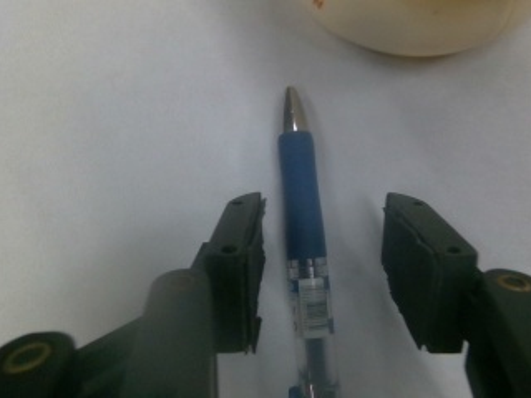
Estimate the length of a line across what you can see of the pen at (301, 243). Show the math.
Physical size ≈ 1.1 cm
Opposite edges: (286, 245), (324, 241)
Size in the image = sqrt((324 - 286)^2 + (245 - 241)^2) = 38 px
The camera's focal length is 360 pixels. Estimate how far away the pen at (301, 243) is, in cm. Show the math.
Distance from the camera = focal length * physical size / size in the image = 360 * 1.1 / 38 = 10.4 cm
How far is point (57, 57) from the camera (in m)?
0.122
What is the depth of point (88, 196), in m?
0.115
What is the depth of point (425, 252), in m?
0.072
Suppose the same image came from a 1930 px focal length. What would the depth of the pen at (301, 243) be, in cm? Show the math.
Distance from the camera = focal length * physical size / size in the image = 1930 * 1.1 / 38 = 55.9 cm
